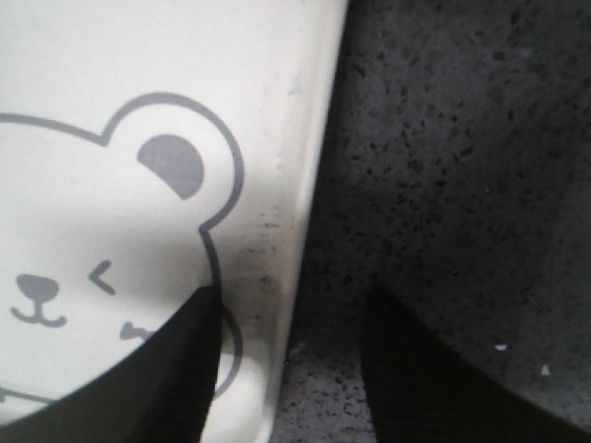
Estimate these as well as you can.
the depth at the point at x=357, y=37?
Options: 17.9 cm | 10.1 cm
10.1 cm
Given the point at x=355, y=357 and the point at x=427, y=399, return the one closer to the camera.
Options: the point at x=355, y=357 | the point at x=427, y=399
the point at x=427, y=399
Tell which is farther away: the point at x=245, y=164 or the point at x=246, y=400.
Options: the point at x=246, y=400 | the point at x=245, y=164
the point at x=246, y=400
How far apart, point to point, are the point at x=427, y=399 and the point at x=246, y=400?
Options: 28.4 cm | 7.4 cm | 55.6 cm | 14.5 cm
7.4 cm
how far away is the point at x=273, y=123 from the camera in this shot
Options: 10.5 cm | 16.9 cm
10.5 cm
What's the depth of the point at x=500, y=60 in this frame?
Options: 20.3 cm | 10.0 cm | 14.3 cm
10.0 cm
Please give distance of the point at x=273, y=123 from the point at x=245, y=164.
1.2 cm.
